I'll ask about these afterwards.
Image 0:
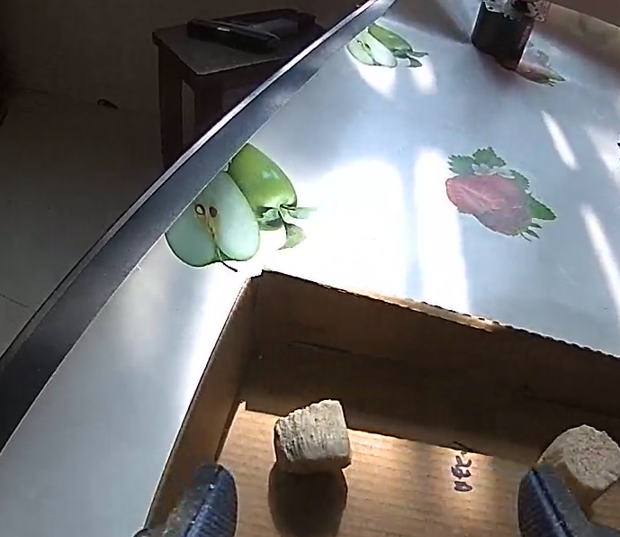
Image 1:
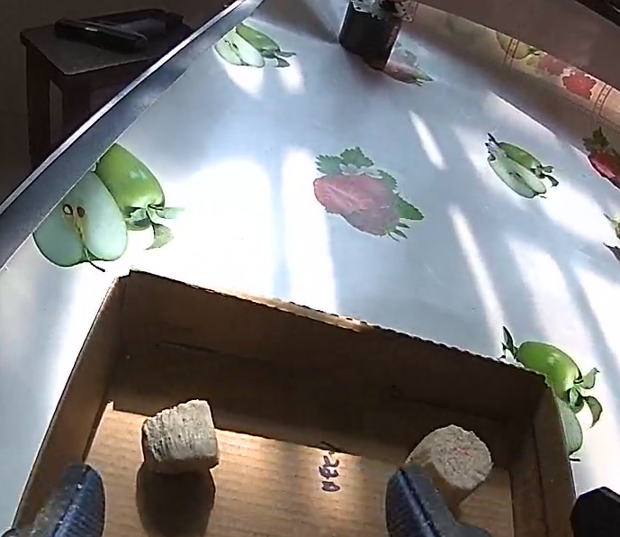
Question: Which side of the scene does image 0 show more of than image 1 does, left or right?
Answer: Left.

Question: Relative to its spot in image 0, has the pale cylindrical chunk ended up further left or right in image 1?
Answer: Left.

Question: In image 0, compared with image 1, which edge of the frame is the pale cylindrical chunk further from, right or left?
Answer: Left.

